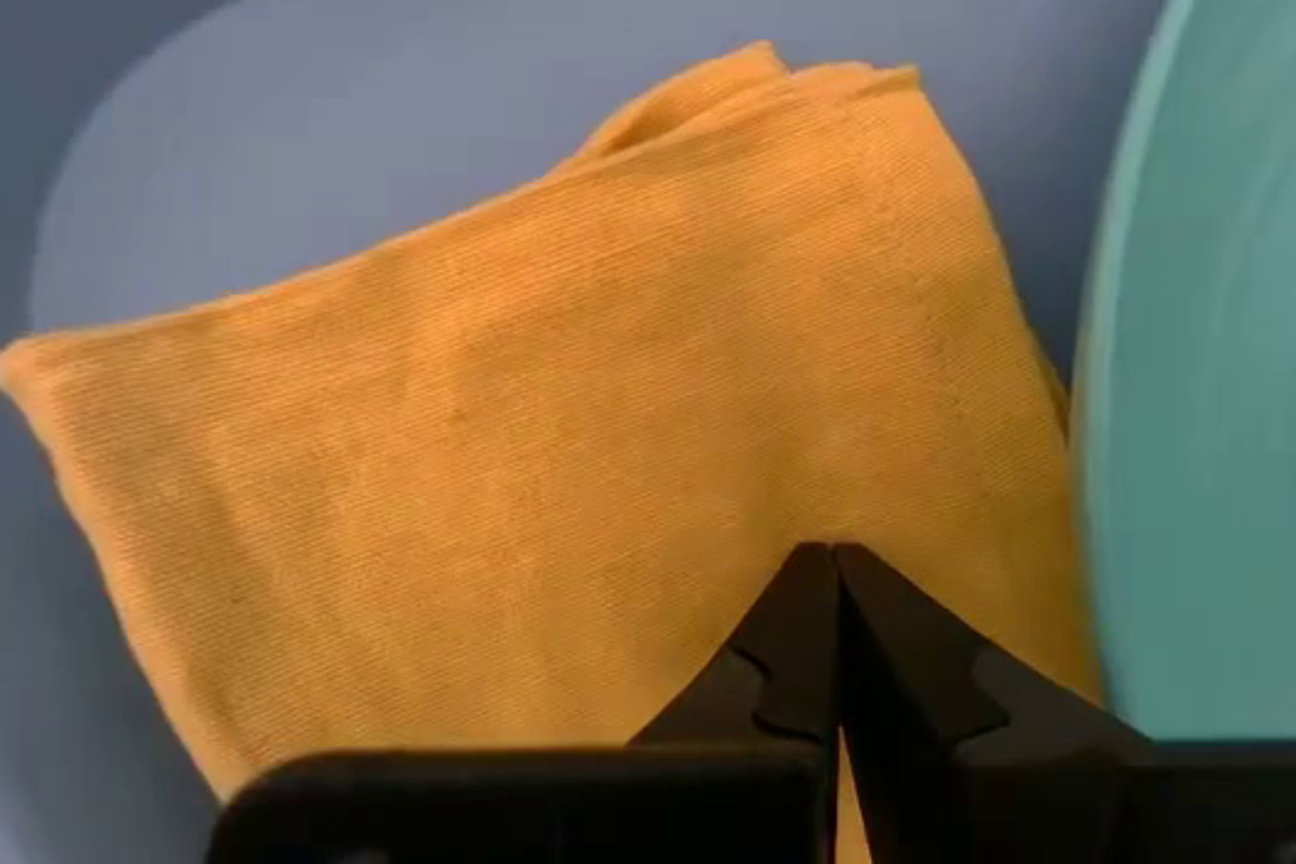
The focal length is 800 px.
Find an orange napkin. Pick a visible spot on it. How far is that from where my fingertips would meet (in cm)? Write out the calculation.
Where the fingertips would meet: at (821, 570), depth: about 11.0 cm
Orange napkin: at (524, 447), depth: about 10.2 cm
Ahead = object depth - fingertip depth = 10.2 - 11.0 = -0.8 cm
Right of the fingertips: about -3.9 cm
Down from the fingertips: about -1.7 cm
Distance = sqrt(ahead^2 + right^2 + down^2) = sqrt((-0.8)^2 + (-3.9)^2 + (-1.7)^2) = 4.3 cm
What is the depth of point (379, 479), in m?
0.101
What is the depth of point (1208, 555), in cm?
10.4
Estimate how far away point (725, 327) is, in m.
0.105
